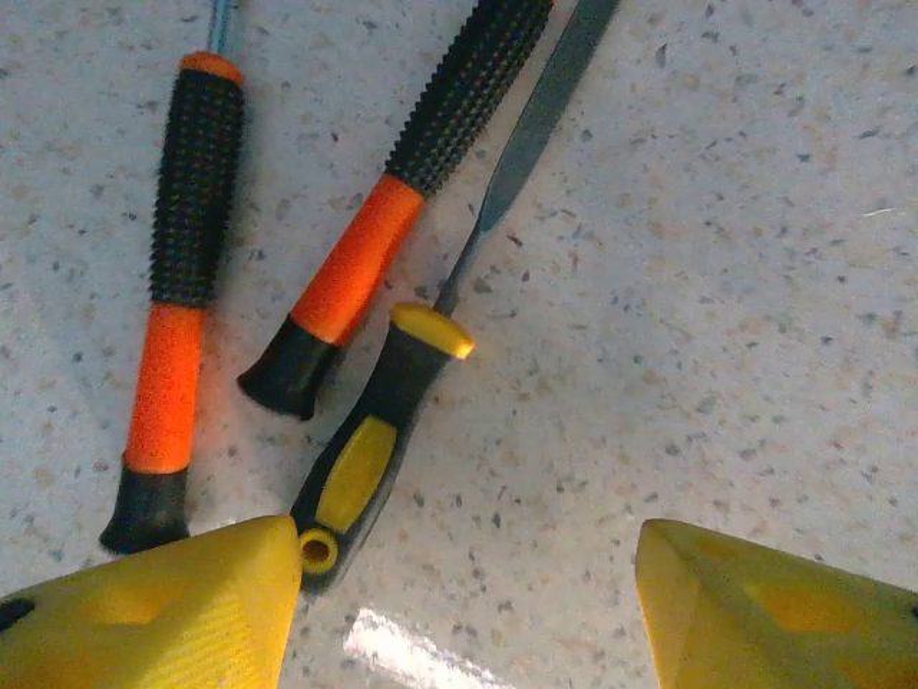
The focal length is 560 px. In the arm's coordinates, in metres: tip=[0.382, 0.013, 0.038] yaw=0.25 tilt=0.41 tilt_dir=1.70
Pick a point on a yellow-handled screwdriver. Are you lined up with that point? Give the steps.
Yellow-handled screwdriver: at (346, 491)
Where the gripper would land: (461, 497)
Gap right in the image ≈ -0.021 m
Gap up in the image ≈ 0.005 m
Image right, in the arm's axes = (cos(yaw), sin(yaw)) = (cos(0.25), sin(0.25)) = (0.969, 0.247)
Image up, in the arm's axes = (-sin(yaw), cos(yaw)) = (-0.247, 0.969)
Move = gap right × image right + gap up × image up = -0.021 × (0.969, 0.247) + 0.005 × (-0.247, 0.969) = (-0.022, 0.000) m
Goal = tip + move = (0.382, 0.013) + (-0.022, 0.000) = (0.360, 0.013) m
Length of the move = √((-0.022)² + 0.000²) = 0.022 m
Lined up (within 0.02 m)? 0.022 ≥ 0.02, so no
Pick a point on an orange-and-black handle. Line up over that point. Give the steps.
Orange-and-black handle: at (479, 68)
Where the gripper would land: (461, 497)
Gap right in the image ≈ 0.004 m
Gap up in the image ≈ 0.083 m
Image right, in the arm's axes = (cos(yaw), sin(yaw)) = (cos(0.25), sin(0.25)) = (0.969, 0.247)
Image up, in the arm's axes = (-sin(yaw), cos(yaw)) = (-0.247, 0.969)
Move = gap right × image right + gap up × image up = 0.004 × (0.969, 0.247) + 0.083 × (-0.247, 0.969) = (-0.017, 0.081) m
Goal = tip + move = (0.382, 0.013) + (-0.017, 0.081) = (0.365, 0.094) m
Length of the move = √((-0.017)² + 0.081²) = 0.083 m
Lined up to begin with (within 0.02 m)? 0.083 ≥ 0.02, so no
